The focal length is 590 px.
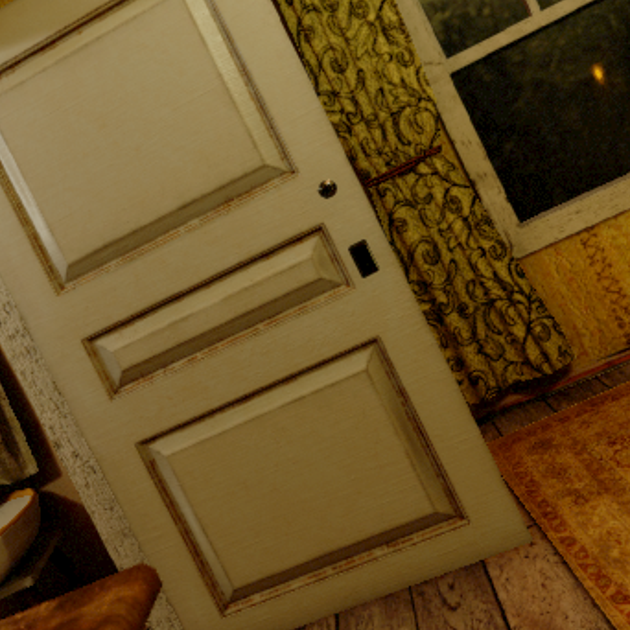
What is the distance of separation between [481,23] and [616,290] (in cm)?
124

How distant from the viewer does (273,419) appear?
1824mm

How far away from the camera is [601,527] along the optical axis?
6.04ft

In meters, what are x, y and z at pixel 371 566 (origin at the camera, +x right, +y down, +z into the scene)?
(0.16, 0.75, 1.92)

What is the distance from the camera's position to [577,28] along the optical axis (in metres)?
2.43

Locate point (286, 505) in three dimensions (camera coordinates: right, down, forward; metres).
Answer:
(-0.10, 0.57, 1.89)

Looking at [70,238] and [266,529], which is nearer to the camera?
[70,238]

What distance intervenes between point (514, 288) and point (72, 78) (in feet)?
6.01

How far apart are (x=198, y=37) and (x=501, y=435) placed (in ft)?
6.32

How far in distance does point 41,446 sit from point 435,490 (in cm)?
192

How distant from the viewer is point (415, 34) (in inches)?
92.1

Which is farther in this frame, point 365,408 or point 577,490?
point 577,490

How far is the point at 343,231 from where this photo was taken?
1691 mm

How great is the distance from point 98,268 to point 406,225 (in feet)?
4.09

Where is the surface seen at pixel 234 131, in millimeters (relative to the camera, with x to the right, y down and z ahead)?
(-234, -532, 1632)

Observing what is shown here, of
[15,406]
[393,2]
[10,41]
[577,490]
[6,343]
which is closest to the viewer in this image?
[10,41]

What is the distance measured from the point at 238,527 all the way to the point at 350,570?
364 mm

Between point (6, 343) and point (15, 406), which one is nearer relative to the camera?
point (6, 343)

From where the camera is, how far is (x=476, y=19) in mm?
2424

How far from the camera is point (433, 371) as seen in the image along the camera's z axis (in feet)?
5.83

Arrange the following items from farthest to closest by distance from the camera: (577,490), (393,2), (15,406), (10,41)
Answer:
(15,406) > (393,2) > (577,490) > (10,41)

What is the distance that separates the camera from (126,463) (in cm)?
187

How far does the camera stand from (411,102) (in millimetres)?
2297
